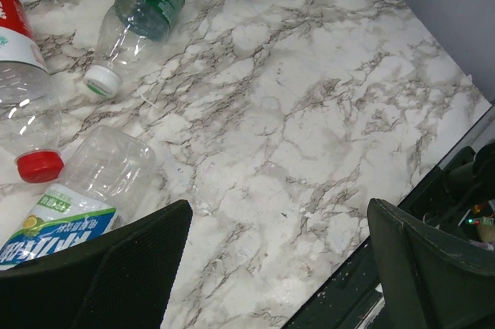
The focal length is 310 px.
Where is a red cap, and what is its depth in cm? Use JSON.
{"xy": [41, 163], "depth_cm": 26.9}
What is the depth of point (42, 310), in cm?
6.1
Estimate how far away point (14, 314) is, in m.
0.06
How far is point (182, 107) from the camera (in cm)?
38.5
